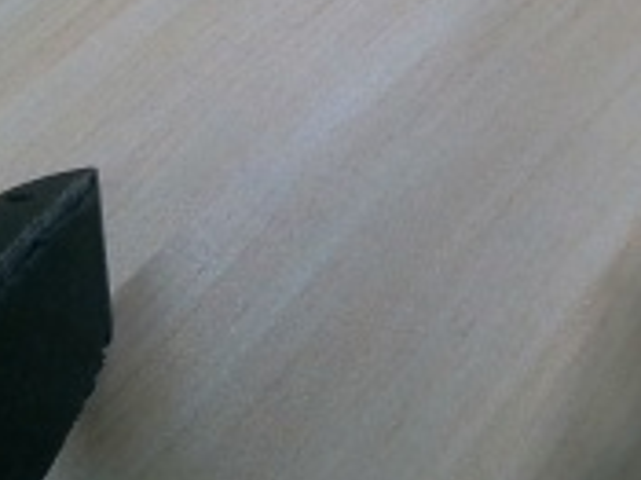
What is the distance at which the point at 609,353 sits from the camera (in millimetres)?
108

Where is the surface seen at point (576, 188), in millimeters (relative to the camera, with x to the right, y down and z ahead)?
(38, -8, 116)

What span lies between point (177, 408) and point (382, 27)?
6.7 centimetres

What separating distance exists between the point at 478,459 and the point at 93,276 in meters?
0.05

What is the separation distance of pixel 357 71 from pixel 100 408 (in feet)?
0.20

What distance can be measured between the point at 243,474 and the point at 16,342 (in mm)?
43

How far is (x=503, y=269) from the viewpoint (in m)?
0.11

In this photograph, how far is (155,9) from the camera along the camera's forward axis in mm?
131

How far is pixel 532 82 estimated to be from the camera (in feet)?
0.40

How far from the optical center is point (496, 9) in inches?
5.06

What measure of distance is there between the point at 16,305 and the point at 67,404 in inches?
0.61

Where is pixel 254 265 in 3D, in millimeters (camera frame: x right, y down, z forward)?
(-9, 3, 114)

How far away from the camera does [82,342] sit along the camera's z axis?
8.6 cm

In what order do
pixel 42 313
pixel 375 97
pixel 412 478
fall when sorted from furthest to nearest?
pixel 375 97 > pixel 412 478 > pixel 42 313

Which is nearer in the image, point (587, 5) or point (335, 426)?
point (335, 426)

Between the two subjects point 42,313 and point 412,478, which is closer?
point 42,313

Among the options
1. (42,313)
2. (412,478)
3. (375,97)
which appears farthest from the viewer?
(375,97)

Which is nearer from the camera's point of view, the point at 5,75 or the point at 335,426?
the point at 335,426

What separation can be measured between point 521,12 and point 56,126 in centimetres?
7.7

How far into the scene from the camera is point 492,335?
0.11m

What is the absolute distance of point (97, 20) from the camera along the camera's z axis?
130 millimetres

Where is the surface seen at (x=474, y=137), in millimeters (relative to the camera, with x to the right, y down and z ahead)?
(24, -16, 120)

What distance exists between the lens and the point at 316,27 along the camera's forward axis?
12.9cm
